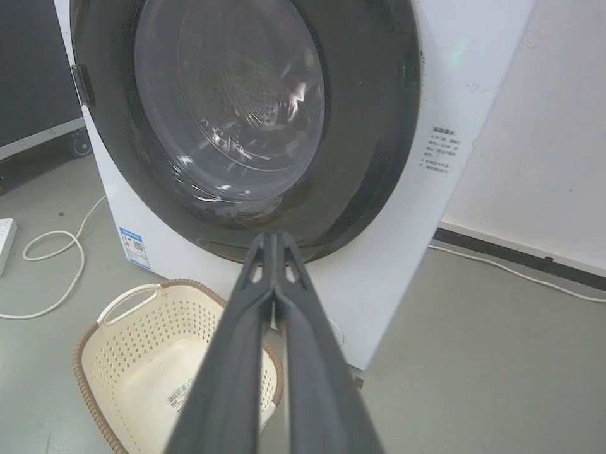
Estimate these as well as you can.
Question: Please tell me the depth of the point at (117,46) as seen from the camera.
Answer: 40.2 cm.

Question: Would the point at (266,30) be more than 70 cm from the camera in this shot?
Answer: No.

Question: How far from the camera would you say the point at (441,372) is?
Answer: 66.3 cm.

Question: Report the depth value at the point at (572,118).
Answer: 73.8 cm.

Question: So how far away from us is the point at (483,149) in this picture?
Answer: 83.5 cm.

Question: Estimate depth: the point at (435,64).
Answer: 29.9 cm.

Question: Determine the distance from the point at (435,64) to the point at (117,46).
Answer: 41.4 cm.

Question: the depth at the point at (483,64)?
Answer: 28.7 cm.

